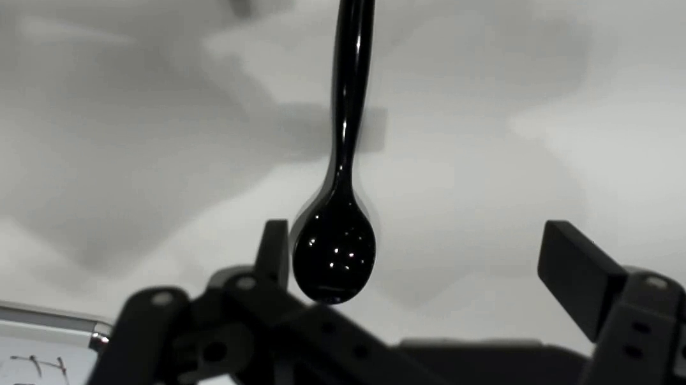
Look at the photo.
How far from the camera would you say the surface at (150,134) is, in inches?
10.0 in
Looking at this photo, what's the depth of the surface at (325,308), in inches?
3.9 in
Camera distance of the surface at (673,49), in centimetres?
29.4 cm
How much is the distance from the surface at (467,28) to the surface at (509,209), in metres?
0.129 m
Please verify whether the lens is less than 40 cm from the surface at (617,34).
yep
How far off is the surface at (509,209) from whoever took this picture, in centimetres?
32.5 cm
